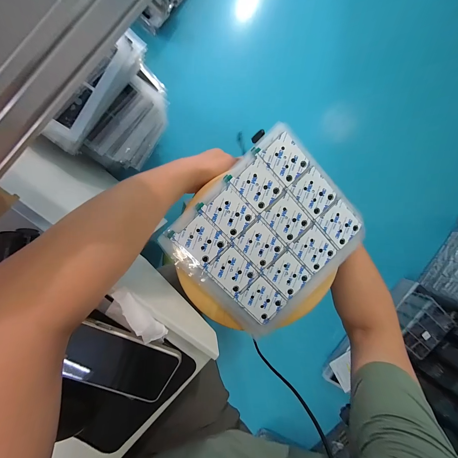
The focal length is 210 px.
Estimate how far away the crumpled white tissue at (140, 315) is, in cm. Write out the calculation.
Opposite edges: (109, 294), (165, 335)
True span ≈ 8.2 cm
Span in pixels = √((165 − 109)² + (335 − 294)²) = 69 px
Depth = focal length × true span ÷ span in pixels = 210 × 8.2 ÷ 69 = 25.0 cm
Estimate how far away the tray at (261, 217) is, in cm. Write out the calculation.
Opposite edges: (194, 304), (329, 176)
True span ≈ 29.9 cm
Span in pixels = √((329 − 194)² + (304 − 176)²) = 186 px
Depth = focal length × true span ÷ span in pixels = 210 × 29.9 ÷ 186 = 33.8 cm
